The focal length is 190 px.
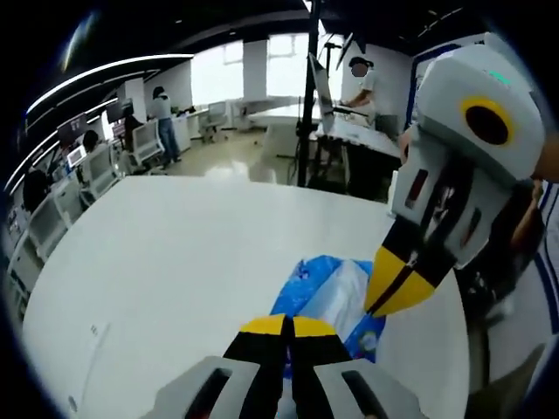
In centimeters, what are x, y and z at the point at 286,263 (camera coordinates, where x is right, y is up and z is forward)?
(-0.4, -5.1, 27.9)

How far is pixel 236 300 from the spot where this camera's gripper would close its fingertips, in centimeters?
13.3

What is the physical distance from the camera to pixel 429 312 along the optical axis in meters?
0.201

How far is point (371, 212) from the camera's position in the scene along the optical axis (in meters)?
0.380

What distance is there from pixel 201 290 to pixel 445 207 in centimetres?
28.7

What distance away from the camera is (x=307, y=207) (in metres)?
0.386

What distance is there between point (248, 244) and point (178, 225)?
6.71 inches

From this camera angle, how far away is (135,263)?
25.9 centimetres

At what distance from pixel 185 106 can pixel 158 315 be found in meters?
5.246

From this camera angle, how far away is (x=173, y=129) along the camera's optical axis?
2.282 m

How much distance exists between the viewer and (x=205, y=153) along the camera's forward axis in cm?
286.8

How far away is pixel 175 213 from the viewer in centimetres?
37.0

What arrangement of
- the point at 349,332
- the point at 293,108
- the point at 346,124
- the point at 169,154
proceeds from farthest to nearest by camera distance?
the point at 169,154 → the point at 293,108 → the point at 346,124 → the point at 349,332

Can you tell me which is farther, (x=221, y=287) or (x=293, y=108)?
(x=293, y=108)

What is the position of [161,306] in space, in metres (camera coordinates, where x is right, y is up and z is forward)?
(-0.188, -0.113, 0.207)

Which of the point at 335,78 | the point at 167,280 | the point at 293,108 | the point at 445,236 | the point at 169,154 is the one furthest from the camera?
the point at 335,78

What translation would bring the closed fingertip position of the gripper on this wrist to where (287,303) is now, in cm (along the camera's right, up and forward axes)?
(0.2, -0.5, 0.8)

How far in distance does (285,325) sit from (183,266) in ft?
0.795

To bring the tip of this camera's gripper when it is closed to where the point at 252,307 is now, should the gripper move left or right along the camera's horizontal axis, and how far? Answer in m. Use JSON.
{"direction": "left", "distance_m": 0.045}

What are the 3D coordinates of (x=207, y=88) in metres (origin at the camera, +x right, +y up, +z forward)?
(-1.995, 3.456, 3.206)

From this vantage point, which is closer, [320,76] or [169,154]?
[320,76]

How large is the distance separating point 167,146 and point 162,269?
9.778 feet

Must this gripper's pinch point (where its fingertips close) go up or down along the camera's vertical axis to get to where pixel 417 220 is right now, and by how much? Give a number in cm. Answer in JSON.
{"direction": "up", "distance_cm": 5.6}

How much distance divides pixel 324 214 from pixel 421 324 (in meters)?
0.273

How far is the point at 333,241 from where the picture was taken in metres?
0.314

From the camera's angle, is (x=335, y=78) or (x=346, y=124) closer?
(x=346, y=124)

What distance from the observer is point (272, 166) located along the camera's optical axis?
2316mm
